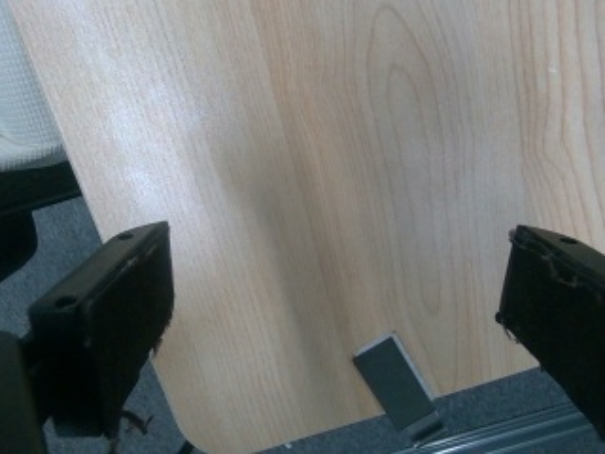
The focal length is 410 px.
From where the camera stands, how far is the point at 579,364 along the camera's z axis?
75 mm

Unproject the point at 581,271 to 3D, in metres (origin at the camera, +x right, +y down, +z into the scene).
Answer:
(0.050, 0.008, 0.074)

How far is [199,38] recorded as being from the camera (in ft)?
0.475

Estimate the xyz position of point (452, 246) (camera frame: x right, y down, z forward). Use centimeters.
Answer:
(6.3, 0.8, 17.4)

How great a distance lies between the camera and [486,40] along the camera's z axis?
0.511ft

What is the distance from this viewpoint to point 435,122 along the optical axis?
0.528 feet

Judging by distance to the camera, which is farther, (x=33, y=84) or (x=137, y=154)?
(x=33, y=84)

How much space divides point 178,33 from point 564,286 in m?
0.139

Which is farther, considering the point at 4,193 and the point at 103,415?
the point at 4,193

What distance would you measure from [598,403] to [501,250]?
114 mm

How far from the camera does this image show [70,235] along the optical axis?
2.602ft

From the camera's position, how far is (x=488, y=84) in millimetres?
160

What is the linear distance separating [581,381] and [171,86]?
0.145 meters

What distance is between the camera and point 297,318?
0.174 meters

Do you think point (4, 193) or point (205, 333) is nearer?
point (205, 333)

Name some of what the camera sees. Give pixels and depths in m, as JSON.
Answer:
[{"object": "grey tape strip", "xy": [397, 384], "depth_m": 0.185}]

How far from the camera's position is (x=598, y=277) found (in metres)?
0.070

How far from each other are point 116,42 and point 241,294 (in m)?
0.104
